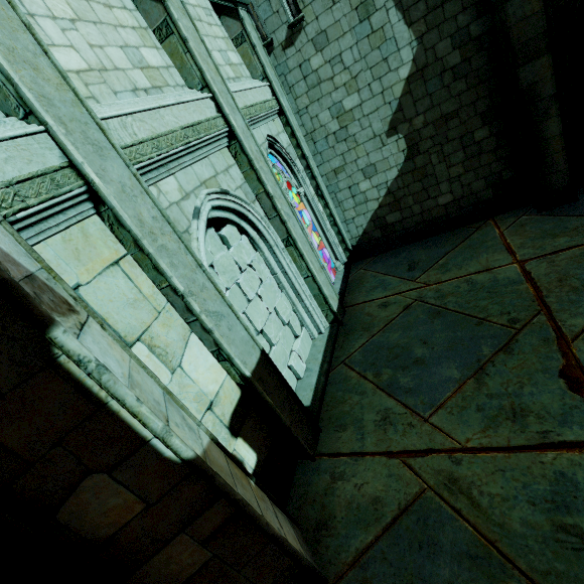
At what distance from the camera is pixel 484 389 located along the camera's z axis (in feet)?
15.5

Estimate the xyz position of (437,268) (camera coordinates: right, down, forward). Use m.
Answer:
(3.54, -0.56, 7.82)

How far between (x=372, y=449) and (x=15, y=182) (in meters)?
5.23

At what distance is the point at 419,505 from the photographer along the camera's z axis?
3.90m

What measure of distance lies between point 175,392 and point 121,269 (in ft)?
4.88

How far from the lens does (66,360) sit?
2.15 metres

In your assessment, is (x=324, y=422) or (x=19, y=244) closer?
(x=19, y=244)

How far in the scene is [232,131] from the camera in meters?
5.94

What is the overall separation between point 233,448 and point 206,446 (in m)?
1.05

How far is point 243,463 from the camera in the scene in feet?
13.9

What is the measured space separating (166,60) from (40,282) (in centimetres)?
486

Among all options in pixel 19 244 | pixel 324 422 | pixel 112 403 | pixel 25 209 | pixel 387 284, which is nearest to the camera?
pixel 112 403

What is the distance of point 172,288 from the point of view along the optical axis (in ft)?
12.4

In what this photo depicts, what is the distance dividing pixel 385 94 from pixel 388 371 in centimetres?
673

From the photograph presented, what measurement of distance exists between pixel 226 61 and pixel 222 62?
0.79 ft

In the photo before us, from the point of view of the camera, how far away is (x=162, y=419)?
2.65m

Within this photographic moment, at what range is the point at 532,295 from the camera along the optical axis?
572 centimetres

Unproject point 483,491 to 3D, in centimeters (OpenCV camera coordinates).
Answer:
(225, 235, 370)

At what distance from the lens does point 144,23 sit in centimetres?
531

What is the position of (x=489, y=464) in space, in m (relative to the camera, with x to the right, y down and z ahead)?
(2.44, 2.13, 3.90)

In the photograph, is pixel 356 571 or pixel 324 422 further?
pixel 324 422

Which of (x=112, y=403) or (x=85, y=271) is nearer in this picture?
(x=112, y=403)

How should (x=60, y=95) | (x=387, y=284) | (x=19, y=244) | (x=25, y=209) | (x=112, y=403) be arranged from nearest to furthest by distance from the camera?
(x=112, y=403) < (x=19, y=244) < (x=25, y=209) < (x=60, y=95) < (x=387, y=284)
